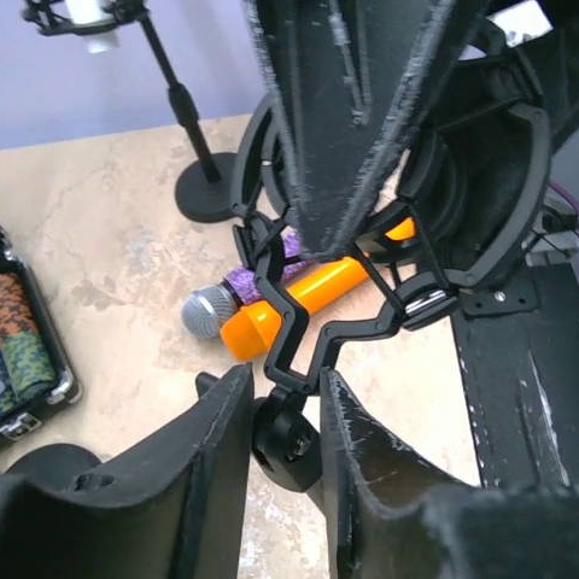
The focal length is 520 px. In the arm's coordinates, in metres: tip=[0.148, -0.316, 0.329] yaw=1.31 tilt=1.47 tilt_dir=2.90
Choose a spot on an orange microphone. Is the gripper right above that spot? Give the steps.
Orange microphone: pixel (250, 331)
Where the gripper would land: (288, 385)
Offset right in the image ≈ -0.097 m
Offset up in the image ≈ 0.188 m
Image right, in the arm's axes = (cos(yaw), sin(yaw)) = (cos(1.31), sin(1.31)) = (0.258, 0.966)
Image up, in the arm's axes = (-sin(yaw), cos(yaw)) = (-0.966, 0.258)
Move = offset right × image right + offset up × image up = -0.097 × (0.258, 0.966) + 0.188 × (-0.966, 0.258) = (-0.207, -0.045) m
Goal = tip + move = (0.148, -0.316) + (-0.207, -0.045) = (-0.059, -0.361) m
Distance to move = √((-0.207)² + (-0.045)²) = 0.212 m
Lined up (within 0.02 m)? 0.212 ≥ 0.02, so no
